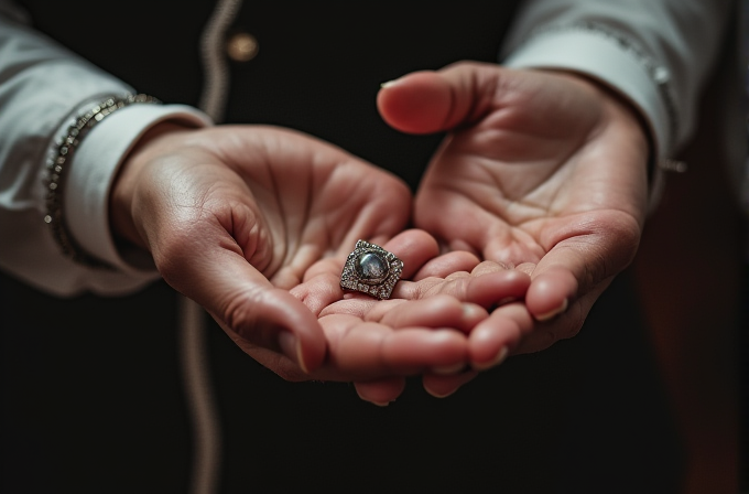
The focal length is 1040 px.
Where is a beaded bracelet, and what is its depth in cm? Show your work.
Location: (62, 165)
Edges: (60, 247), (101, 101)
Size in the image = √((101 - 60)² + (247 - 101)²) = 152 px
Physical size ≈ 6.2 cm
Depth = focal length × physical size / size in the image = 1040 × 6.2 / 152 = 42.4 cm
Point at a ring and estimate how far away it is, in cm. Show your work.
Location: (371, 270)
Edges: (344, 267), (400, 274)
Size in the image = √((400 - 344)² + (274 - 267)²) = 56 px
Physical size ≈ 2.0 cm
Depth = focal length × physical size / size in the image = 1040 × 2.0 / 56 = 37.1 cm
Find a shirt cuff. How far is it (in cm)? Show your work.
Location: (605, 71)
Edges: (536, 35), (673, 117)
Size in the image = √((673 - 536)² + (117 - 35)²) = 160 px
Physical size ≈ 7.1 cm
Depth = focal length × physical size / size in the image = 1040 × 7.1 / 160 = 46.1 cm
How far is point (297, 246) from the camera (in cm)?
40.2
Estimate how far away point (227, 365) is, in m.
0.52
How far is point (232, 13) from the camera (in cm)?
45.6
